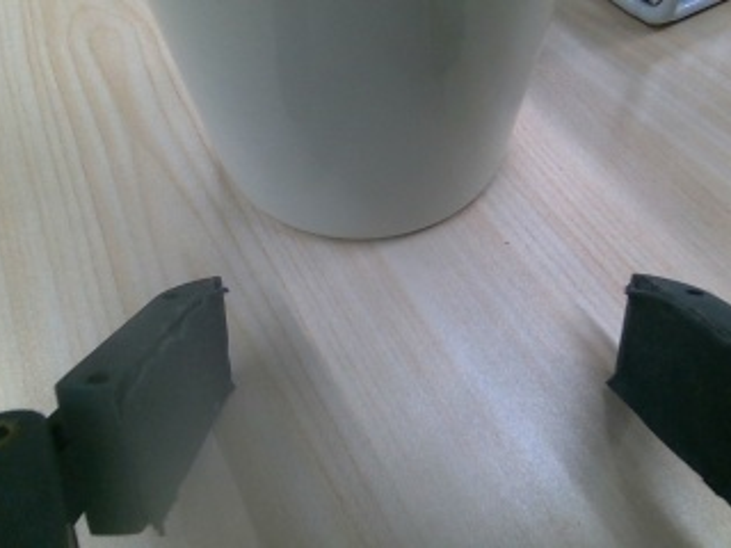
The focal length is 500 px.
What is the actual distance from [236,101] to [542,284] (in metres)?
0.08

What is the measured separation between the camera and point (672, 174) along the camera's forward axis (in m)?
0.13

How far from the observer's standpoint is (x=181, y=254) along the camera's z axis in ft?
0.39

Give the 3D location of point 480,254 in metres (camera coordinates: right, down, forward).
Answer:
(0.028, -0.005, 0.117)

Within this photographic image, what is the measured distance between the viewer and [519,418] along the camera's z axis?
99 mm

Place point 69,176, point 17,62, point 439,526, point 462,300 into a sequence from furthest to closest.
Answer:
point 17,62 → point 69,176 → point 462,300 → point 439,526

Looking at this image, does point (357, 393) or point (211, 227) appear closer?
point (357, 393)

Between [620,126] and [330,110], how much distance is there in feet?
0.31

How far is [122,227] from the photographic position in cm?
12.4

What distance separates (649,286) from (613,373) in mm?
28

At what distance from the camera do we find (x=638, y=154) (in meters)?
0.13

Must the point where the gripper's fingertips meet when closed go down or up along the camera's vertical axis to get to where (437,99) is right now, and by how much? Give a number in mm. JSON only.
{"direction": "up", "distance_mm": 39}

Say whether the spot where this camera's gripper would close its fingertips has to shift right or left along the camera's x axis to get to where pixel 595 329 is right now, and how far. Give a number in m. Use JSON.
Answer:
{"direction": "right", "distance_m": 0.039}

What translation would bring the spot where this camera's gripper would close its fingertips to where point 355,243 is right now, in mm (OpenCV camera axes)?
(-14, -16, 8)

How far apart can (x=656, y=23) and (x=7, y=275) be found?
19.9 cm

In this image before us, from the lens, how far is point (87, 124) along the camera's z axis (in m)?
0.14

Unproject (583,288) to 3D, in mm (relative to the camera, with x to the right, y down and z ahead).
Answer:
(50, 3, 112)

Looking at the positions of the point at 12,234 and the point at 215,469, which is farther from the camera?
the point at 12,234

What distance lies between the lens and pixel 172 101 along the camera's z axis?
0.15 meters

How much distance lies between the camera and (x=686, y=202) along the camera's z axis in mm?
123

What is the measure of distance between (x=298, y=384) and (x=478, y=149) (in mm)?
63

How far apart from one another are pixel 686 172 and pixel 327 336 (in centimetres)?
10.3

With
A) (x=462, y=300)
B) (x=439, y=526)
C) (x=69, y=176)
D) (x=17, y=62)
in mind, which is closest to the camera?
(x=439, y=526)

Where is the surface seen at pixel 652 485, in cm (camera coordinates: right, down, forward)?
(5.4, 4.0, 9.2)

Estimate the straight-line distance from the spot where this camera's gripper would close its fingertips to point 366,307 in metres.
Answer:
0.01

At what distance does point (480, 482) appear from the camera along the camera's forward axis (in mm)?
93

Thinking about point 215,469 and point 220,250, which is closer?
point 215,469
